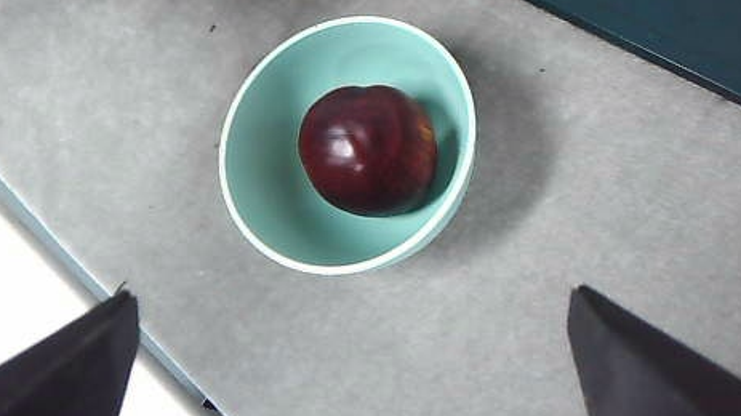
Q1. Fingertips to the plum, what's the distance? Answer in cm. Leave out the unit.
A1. 18.3

